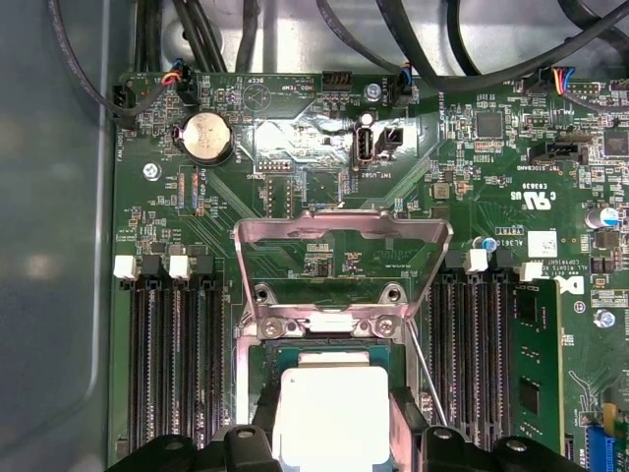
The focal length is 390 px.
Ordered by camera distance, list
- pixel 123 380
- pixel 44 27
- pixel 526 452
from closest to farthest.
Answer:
pixel 526 452
pixel 44 27
pixel 123 380

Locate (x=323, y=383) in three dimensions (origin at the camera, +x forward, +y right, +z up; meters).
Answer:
(0.152, 0.004, -0.056)

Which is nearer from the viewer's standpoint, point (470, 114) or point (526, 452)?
point (526, 452)

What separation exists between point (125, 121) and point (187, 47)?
0.163ft

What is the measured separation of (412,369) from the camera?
0.538ft

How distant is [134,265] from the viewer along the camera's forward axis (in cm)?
14.8

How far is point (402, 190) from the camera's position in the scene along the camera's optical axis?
16.9 cm

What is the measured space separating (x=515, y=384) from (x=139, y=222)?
170 millimetres

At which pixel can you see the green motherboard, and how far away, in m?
(472, 197), 0.170 m

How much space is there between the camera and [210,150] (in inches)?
6.38

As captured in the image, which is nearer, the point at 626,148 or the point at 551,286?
the point at 551,286

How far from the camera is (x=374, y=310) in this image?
0.162 metres

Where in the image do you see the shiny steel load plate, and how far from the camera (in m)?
[339,251], 0.167 m

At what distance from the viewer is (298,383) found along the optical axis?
15.2 centimetres

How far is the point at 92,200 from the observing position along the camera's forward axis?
15.4 cm

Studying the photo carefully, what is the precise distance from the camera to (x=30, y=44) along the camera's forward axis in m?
0.118

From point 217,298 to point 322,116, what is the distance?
0.296 feet

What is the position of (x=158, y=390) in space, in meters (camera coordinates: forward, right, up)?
(0.159, -0.063, -0.061)

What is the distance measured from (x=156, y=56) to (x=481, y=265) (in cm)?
17.4
